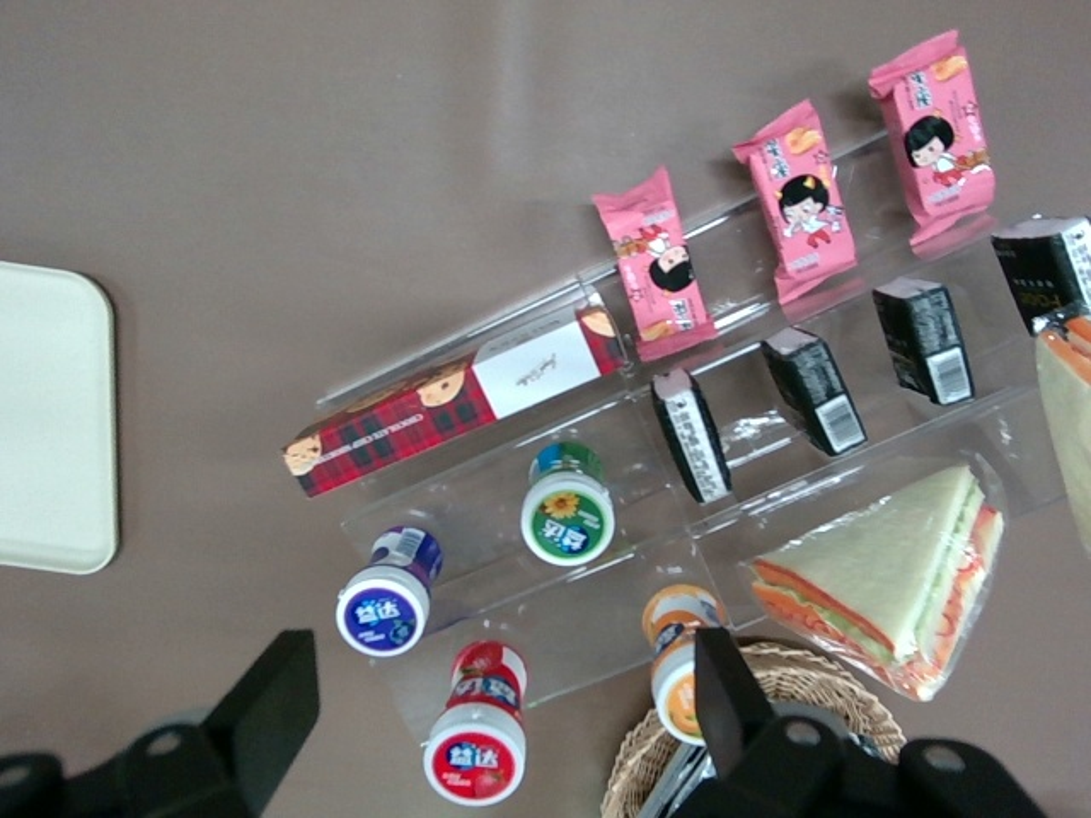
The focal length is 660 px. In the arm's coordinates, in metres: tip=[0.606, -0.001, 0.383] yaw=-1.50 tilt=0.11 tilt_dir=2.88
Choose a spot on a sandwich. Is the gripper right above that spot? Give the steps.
Sandwich: at (887, 581)
Where the gripper would land: (555, 392)
Offset right in the picture ≈ 0.172 m
Offset up in the picture ≈ -0.078 m
Picture right, in the arm's axes = (cos(yaw), sin(yaw)) = (cos(-1.50), sin(-1.50)) = (0.071, -0.997)
Picture up, in the arm's axes = (-sin(yaw), cos(yaw)) = (0.997, 0.071)
Move = offset right × picture right + offset up × picture up = 0.172 × (0.071, -0.997) + (-0.078) × (0.997, 0.071) = (-0.066, -0.177) m
Goal = tip + move = (0.606, -0.001) + (-0.066, -0.177) = (0.540, -0.178) m
Length of the move = √((-0.066)² + (-0.177)²) = 0.189 m
Lined up (within 0.02 m)? 0.189 ≥ 0.02, so no
